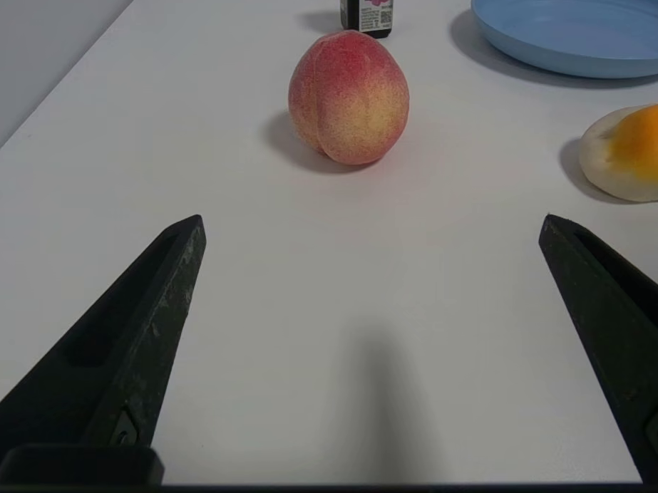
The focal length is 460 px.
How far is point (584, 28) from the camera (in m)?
0.420
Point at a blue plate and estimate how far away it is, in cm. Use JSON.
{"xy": [596, 28], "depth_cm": 41.8}
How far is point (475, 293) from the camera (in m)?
0.217
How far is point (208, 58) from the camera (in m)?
0.414
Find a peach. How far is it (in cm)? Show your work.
Pixel: (349, 85)
Endpoints: (298, 63), (402, 132)
Size in the image = sqrt((402 - 298)^2 + (132 - 63)^2) = 125 px
True size ≈ 7.0 cm
Depth = focal length * true size / size in the image = 460 * 7.0 / 125 = 25.8 cm
